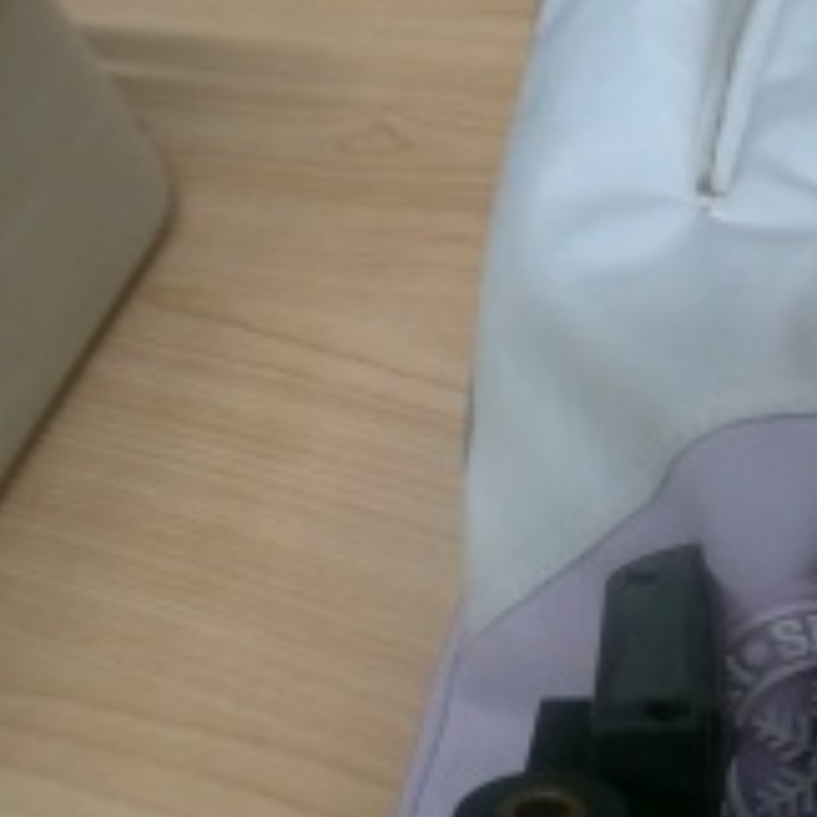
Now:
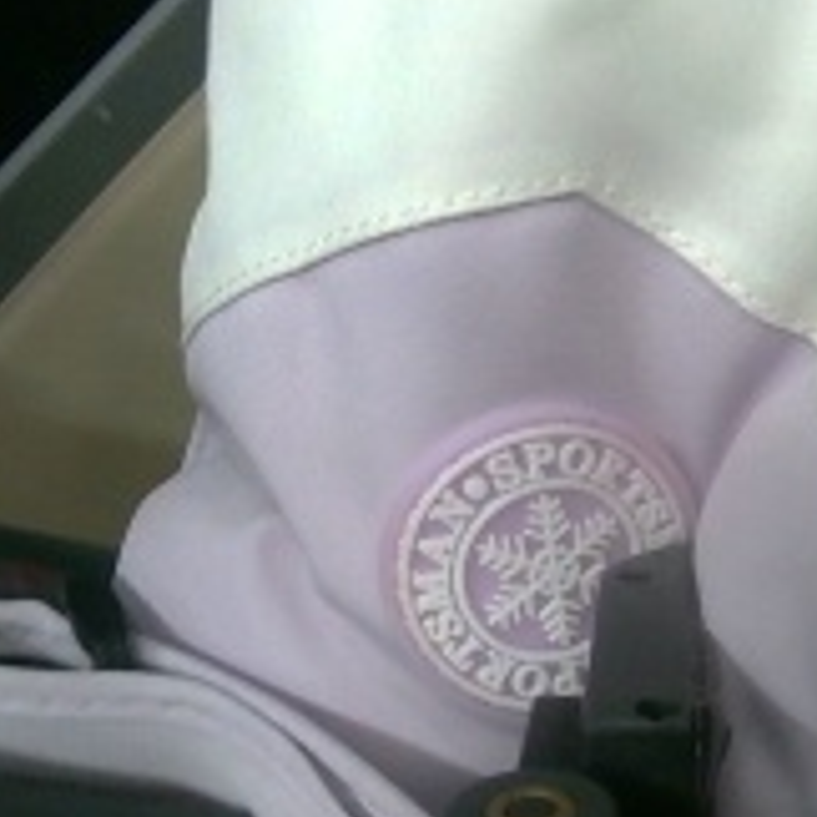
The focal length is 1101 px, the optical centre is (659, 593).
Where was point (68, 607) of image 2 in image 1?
out of view
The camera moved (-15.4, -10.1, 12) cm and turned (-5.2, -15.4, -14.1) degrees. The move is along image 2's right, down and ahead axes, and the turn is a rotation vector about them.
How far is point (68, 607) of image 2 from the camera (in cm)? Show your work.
Same point in image 1: out of view, so can't triangulate
Depth by eye: about 10.4 cm
